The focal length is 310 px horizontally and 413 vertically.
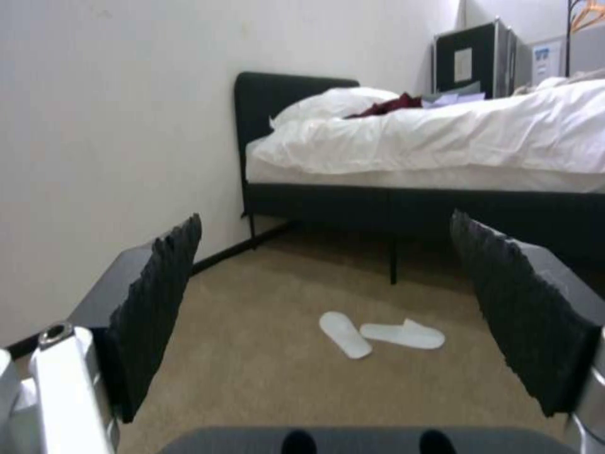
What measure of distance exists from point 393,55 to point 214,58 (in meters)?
2.326

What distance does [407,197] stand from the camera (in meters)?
1.271

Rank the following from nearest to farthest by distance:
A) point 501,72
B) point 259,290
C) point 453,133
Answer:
point 453,133, point 259,290, point 501,72

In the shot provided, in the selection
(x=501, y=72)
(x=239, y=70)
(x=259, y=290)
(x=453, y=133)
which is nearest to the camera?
(x=453, y=133)

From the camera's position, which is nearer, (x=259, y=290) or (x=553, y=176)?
(x=553, y=176)

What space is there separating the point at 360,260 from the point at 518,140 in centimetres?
84.7

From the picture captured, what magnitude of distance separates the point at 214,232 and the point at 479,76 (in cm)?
368.9

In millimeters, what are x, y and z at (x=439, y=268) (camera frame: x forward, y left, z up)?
(1445, -642, -144)

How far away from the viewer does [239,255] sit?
1939mm

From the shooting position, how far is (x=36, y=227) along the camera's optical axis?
1216 mm

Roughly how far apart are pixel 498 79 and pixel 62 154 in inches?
175.20

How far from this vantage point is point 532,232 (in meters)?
1.021

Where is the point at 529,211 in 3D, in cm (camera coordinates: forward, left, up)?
(101.0, -74.6, 4.0)

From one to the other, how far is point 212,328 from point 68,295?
0.649 meters

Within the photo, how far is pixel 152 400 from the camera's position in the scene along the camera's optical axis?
919 mm

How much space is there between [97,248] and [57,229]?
158mm

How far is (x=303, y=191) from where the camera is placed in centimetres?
163.3

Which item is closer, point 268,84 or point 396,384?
point 396,384

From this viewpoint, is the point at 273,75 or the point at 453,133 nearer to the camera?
the point at 453,133

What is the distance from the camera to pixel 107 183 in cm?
139.8

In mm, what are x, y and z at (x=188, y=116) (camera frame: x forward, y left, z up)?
(1669, 627, 453)

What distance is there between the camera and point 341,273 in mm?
1541

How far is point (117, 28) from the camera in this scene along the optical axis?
1380 mm
